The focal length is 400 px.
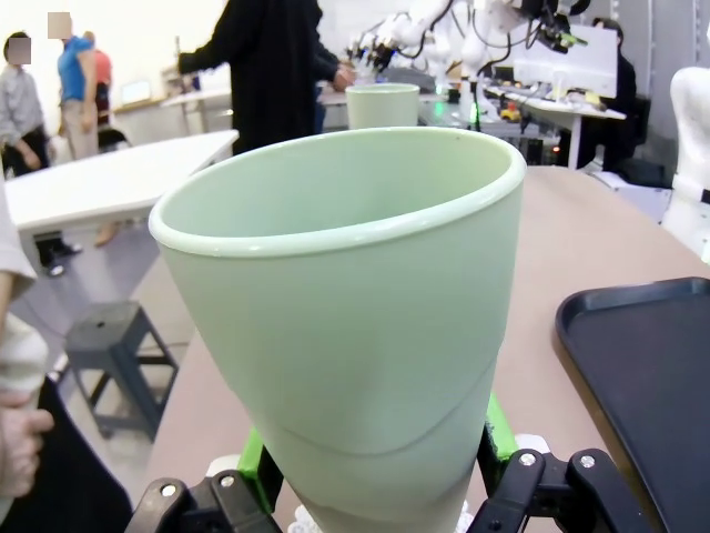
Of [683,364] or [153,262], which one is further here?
[153,262]

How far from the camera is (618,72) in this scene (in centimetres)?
201.0

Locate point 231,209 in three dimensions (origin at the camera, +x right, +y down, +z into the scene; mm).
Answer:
(-34, -18, 108)

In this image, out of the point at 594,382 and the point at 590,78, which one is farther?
the point at 590,78

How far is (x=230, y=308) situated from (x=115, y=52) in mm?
4947

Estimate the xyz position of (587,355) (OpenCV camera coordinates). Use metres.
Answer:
(0.181, 0.064, 0.273)

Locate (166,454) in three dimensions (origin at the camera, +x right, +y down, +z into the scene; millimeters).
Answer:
(-120, 116, 223)

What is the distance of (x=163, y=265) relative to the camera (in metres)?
2.238

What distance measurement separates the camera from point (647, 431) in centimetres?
20.5

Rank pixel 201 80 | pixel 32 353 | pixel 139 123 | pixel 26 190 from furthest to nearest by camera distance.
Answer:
pixel 139 123 → pixel 201 80 → pixel 26 190 → pixel 32 353

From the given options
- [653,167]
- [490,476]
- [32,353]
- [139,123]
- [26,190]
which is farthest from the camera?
[139,123]

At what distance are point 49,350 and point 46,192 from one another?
3.585 feet

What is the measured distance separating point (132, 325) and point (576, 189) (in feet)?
3.973

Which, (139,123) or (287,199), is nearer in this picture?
(287,199)

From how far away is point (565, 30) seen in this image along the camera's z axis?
0.450 meters

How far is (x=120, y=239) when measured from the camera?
2.630m

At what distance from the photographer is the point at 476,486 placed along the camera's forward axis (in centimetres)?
19.9

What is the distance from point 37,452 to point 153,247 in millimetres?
2474

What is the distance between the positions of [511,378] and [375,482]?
210mm

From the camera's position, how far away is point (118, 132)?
112.81 inches

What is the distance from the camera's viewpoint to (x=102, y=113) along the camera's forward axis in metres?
3.319

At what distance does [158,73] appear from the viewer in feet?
12.257

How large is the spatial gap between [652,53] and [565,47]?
137.37 inches
